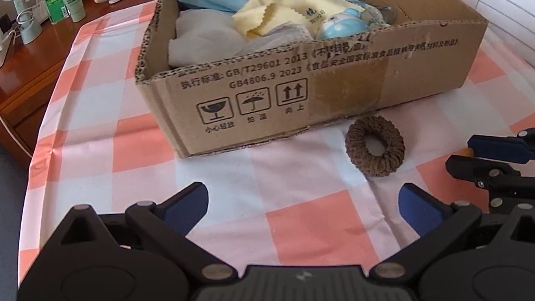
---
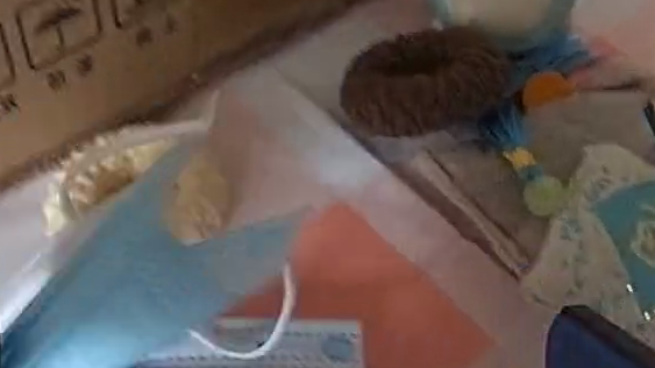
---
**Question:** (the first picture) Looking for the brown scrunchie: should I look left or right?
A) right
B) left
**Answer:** A

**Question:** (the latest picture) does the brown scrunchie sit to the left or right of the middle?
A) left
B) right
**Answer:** B

